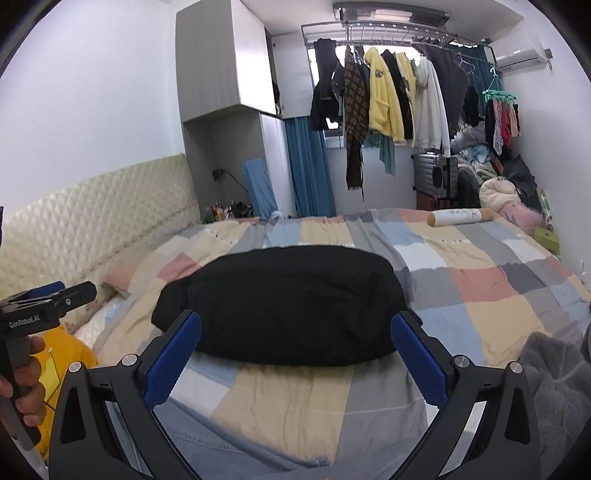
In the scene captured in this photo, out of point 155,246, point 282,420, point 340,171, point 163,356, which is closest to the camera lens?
point 163,356

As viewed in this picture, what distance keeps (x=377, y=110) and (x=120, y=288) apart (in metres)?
1.661

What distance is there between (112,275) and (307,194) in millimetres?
1997

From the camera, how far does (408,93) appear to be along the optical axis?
1.059 meters

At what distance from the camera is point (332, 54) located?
46.98 inches

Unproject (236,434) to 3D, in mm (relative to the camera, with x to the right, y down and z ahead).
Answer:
(-94, 316, 275)

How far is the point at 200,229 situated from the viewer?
1048 millimetres

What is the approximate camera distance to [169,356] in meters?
0.075

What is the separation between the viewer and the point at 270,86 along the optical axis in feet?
5.207

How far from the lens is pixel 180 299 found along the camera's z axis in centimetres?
45.6

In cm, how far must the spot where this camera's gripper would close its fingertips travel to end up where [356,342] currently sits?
26.5

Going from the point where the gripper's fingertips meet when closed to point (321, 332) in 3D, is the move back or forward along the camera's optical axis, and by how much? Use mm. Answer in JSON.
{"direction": "forward", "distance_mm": 235}

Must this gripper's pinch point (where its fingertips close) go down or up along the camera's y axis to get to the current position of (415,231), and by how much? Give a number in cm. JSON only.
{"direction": "up", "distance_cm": 9.8}

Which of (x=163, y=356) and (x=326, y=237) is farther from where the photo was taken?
(x=326, y=237)

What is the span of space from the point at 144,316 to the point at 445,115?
1.878 meters

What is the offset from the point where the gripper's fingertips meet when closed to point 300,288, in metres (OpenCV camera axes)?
(0.014, 0.041, 0.287)

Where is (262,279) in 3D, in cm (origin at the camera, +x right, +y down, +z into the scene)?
(-6.0, 6.6, 45.1)

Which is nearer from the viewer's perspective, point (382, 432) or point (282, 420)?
point (382, 432)

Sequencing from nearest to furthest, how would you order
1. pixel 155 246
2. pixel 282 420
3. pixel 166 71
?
pixel 282 420 → pixel 155 246 → pixel 166 71

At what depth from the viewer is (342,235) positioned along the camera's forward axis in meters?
0.959

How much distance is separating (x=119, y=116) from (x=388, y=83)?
160.7 cm

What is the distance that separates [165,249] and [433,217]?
1.196 meters

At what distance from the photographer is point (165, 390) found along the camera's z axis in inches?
2.63

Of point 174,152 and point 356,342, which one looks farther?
point 174,152

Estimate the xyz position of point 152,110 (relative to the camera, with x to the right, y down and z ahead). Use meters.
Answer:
(-0.887, -0.859, 1.038)

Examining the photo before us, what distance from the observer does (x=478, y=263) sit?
58.2cm

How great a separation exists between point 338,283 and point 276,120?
1.859 m
